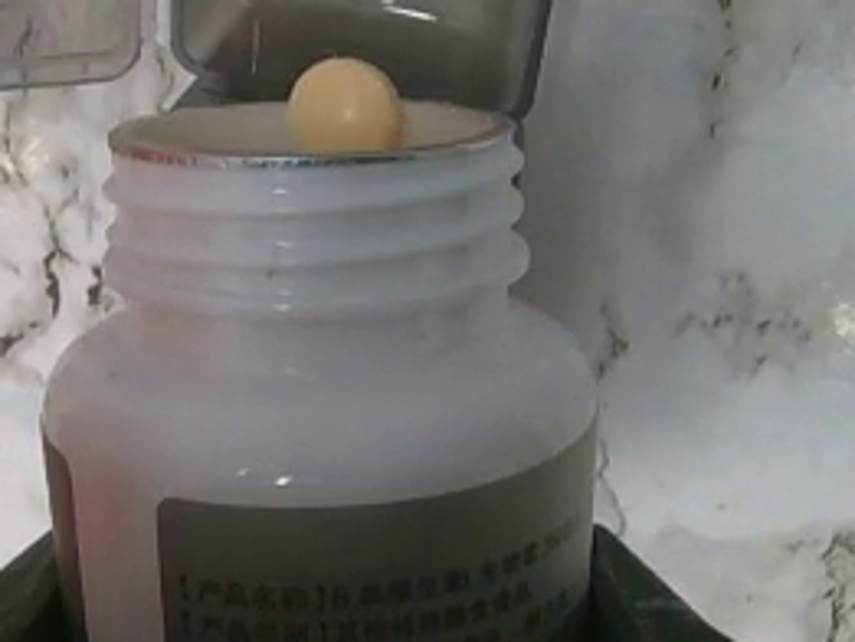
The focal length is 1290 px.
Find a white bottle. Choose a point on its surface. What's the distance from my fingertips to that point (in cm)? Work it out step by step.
Where the fingertips would meet: at (343, 537), depth ~ 14.9 cm
White bottle: at (319, 443), depth ~ 9.6 cm
Ahead = object depth - fingertip depth = 9.6 - 14.9 = -5.3 cm
Right of the fingertips ~ 0.0 cm
Down from the fingertips ~ -1.4 cm
Distance = sqrt(ahead**2 + right**2 + down**2) = sqrt((-5.3)**2 + 0.0**2 + (-1.4)**2) = 5.5 cm
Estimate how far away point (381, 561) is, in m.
0.098
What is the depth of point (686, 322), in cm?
16.6
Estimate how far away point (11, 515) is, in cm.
21.1
